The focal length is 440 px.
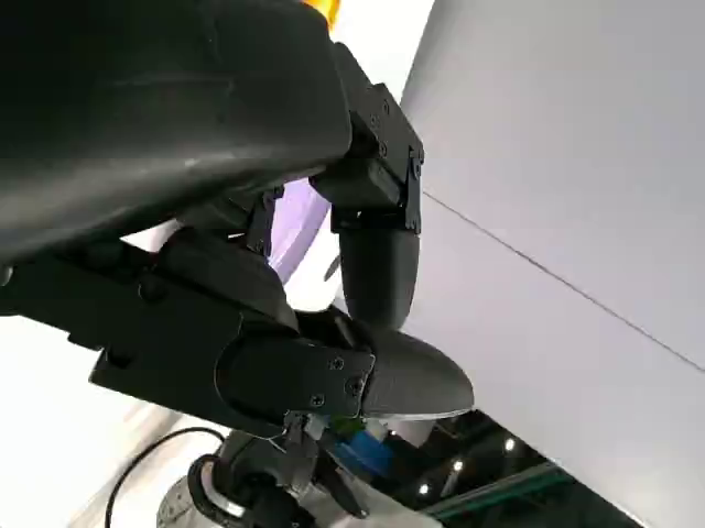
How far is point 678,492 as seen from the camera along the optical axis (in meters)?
0.703

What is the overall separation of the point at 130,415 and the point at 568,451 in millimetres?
750

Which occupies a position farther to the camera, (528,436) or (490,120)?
(528,436)

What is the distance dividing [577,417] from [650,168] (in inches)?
17.96

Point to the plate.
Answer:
(299, 226)

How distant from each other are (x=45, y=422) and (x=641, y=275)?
0.606m

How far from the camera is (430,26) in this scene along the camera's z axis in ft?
1.666

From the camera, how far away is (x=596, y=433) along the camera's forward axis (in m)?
0.727

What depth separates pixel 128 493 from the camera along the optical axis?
0.452 metres

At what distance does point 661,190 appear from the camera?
46.5cm

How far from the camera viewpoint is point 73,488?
0.331 m

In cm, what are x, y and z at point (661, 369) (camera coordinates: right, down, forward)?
(41.6, 14.3, 59.0)

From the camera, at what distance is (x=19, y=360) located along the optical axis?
0.212 metres

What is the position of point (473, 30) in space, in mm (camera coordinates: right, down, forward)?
(130, -268, 486)

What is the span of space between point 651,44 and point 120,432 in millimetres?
589

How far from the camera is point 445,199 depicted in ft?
2.038

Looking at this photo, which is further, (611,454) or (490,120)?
(611,454)
